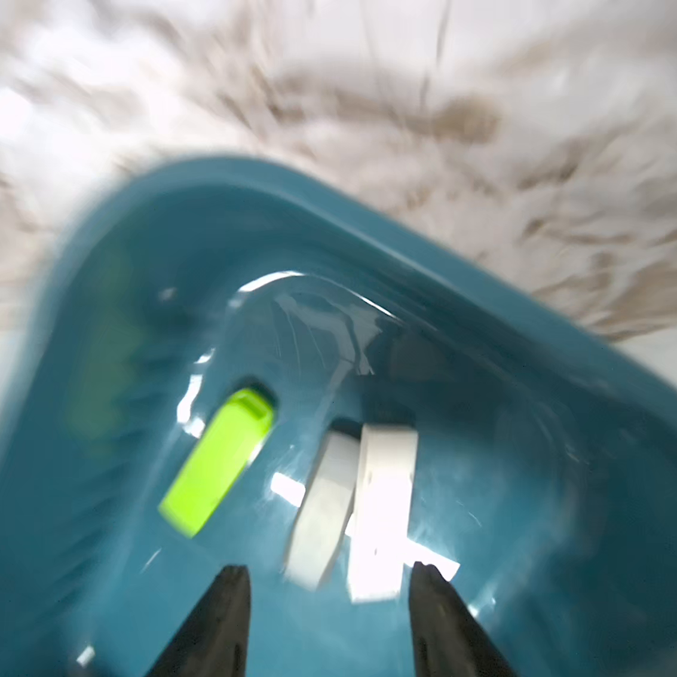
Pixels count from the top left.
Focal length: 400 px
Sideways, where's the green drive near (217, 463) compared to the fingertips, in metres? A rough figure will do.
0.04 metres left, approximately.
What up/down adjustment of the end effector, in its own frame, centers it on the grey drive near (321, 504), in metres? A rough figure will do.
Move 0.02 metres down.
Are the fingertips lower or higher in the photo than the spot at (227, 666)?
In the photo, the fingertips appear higher than the spot at (227, 666).
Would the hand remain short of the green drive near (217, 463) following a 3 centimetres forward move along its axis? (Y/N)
Y
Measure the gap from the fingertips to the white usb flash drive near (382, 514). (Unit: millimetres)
Estimated at 45 millimetres.
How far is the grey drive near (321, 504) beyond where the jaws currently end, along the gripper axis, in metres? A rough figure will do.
Looks like 0.04 metres.
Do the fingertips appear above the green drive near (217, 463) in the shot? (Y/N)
N.
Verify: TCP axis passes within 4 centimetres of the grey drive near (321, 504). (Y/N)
Y
